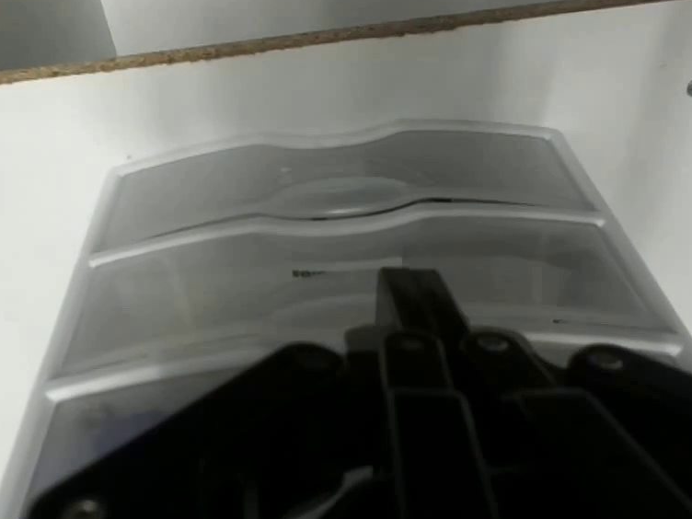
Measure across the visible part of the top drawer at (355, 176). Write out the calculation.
Physical size ≈ 16.2 cm
Edge pixels: (111, 197), (563, 160)
Size in the image = √((563 − 111)² + (197 − 160)²) = 454 px
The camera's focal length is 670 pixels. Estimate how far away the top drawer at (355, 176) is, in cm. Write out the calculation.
Distance from the camera = focal length × physical size / size in the image = 670 × 16.2 / 454 = 23.9 cm
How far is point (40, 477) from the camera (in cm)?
14.9
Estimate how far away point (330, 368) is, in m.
0.117
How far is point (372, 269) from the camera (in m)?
0.193
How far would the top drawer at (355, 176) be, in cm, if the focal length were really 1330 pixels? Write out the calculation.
Distance from the camera = focal length × physical size / size in the image = 1330 × 16.2 / 454 = 47.5 cm
